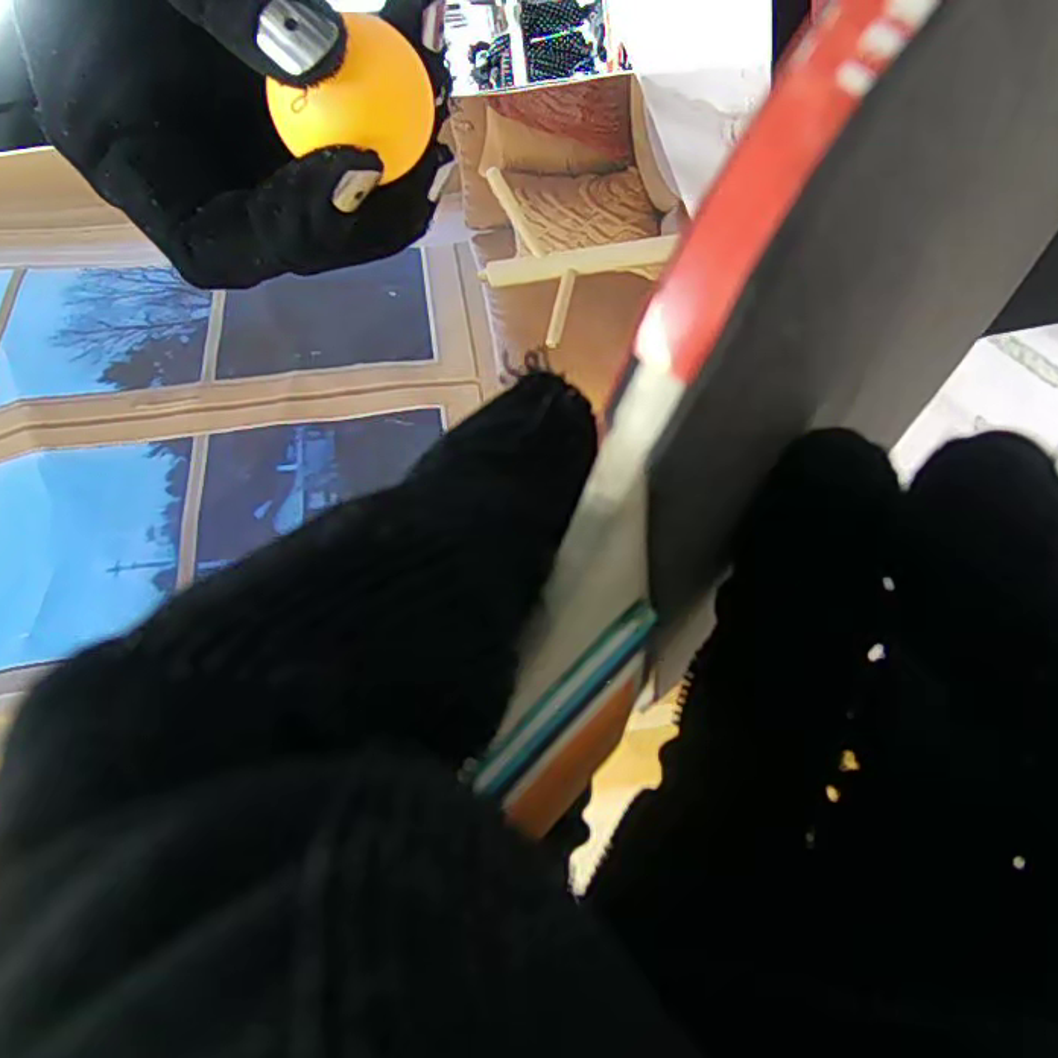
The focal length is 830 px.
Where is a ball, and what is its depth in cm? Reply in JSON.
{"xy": [362, 108], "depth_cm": 19.0}
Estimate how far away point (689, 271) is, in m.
0.08
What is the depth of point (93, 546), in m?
0.69
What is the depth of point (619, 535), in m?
0.09
